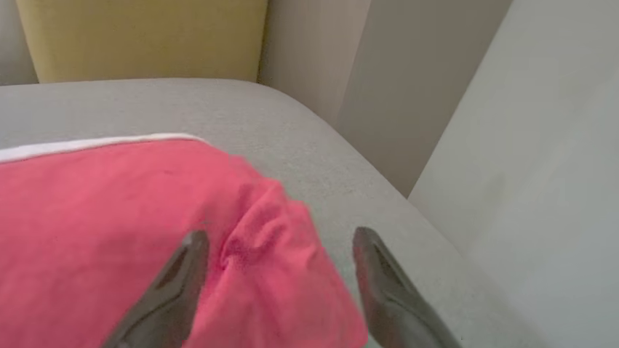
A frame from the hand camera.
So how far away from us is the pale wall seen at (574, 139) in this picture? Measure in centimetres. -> 47.9 cm
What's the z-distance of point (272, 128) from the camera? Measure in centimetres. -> 35.7 cm
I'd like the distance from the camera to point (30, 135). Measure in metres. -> 0.246 m
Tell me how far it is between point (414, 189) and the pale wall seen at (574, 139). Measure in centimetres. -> 26.6 cm
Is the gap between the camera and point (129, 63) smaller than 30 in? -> Yep
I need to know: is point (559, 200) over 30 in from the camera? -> Nope
